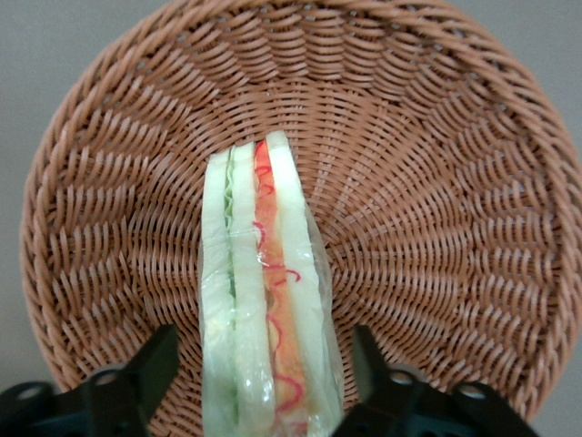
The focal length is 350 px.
delta to the basket weave located at 436,182 (gripper frame): 4.0 inches to the right, 2.7 inches up and 2.5 inches forward
gripper tip distance to the sandwich located at 265,301: 1.3 inches
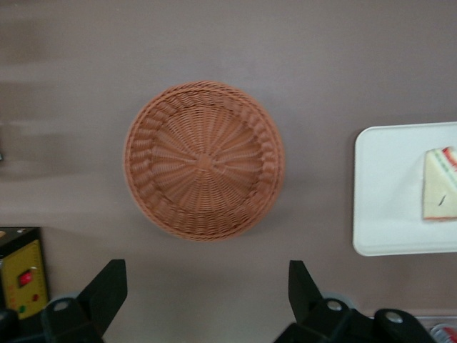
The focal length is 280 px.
delta to the reddish-brown wicker basket located at 203,159 (gripper frame): 1.5 inches to the left, 0.7 inches up and 15.3 inches forward
